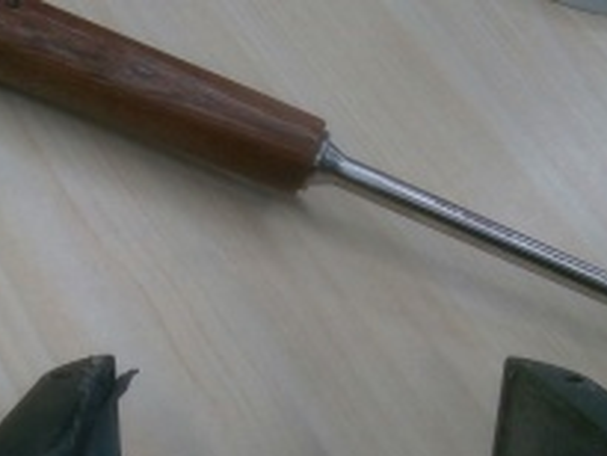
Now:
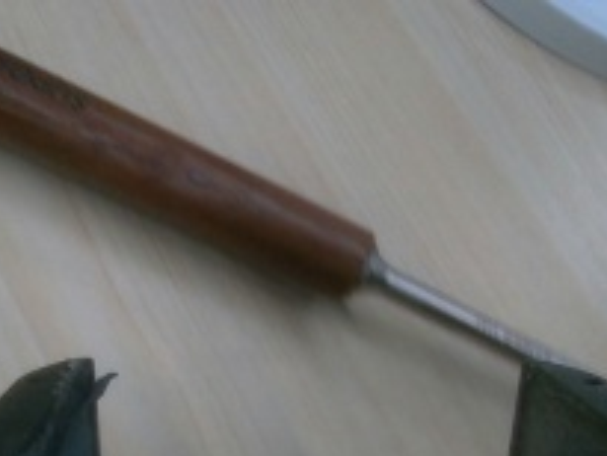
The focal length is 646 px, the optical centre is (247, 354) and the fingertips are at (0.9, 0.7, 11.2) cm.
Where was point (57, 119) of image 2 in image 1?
out of view
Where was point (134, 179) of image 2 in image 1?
[77, 76]
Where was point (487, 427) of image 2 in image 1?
[452, 310]
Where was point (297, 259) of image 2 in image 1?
[248, 150]
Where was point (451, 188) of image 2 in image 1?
[396, 89]
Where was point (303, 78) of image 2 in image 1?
out of view
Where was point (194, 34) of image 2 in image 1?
out of view
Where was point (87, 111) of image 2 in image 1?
[20, 8]
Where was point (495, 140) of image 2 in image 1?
[438, 49]
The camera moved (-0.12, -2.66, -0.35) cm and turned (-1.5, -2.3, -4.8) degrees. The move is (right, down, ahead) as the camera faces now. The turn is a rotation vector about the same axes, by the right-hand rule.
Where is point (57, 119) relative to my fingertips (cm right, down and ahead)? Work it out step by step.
In image 1: out of view, so can't triangulate
Estimated depth ≈ 13.5 cm
Right of the camera = (x − centre x) × depth ÷ focal length = (57 − 247) × 13.5 ÷ 646 = -4.0 cm
Down from the camera = (y − centre y) × depth ÷ focal length = (119 − 354) × 13.5 ÷ 646 = -4.9 cm
From the fingertips = (right, down, depth) − fingertips = (-4.0, -4.9, 13.5) − (0.9, 0.7, 11.2) = (-4.9, -5.6, 2.3) cm
Would the fingertips close on that exact spot? no
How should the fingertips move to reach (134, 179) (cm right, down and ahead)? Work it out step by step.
In image 1: (77, 76)
Lens distortion: small
Corrected for the turn = (77, 76) rotated by (1.5, 2.3, 4.8) degrees = (127, 46)
Shift in y = 46 − 179 = -133 px
Pixels from centre = 46 − 354 = -308 px
Depth = (focal length × move down − pixels from centre × move ahead) ÷ shift = (646 × (-2.66) − (-308) × (-0.35)) ÷ (-133) = (-1718.36 − 107.8) ÷ (-133) = -1826.16 ÷ (-133) = 13.7 cm
Right of the camera = (x − centre x) × depth ÷ focal length = (134 − 247) × 13.7 ÷ 646 = -2.4 cm
Down from the camera = (y − centre y) × depth ÷ focal length = (179 − 354) × 13.7 ÷ 646 = -3.7 cm
From the fingertips = (right, down, depth) − fingertips = (-2.4, -3.7, 13.7) − (0.9, 0.7, 11.2) = (-3.3, -4.4, 2.5) cm
Would the fingertips close on that exact spot? no
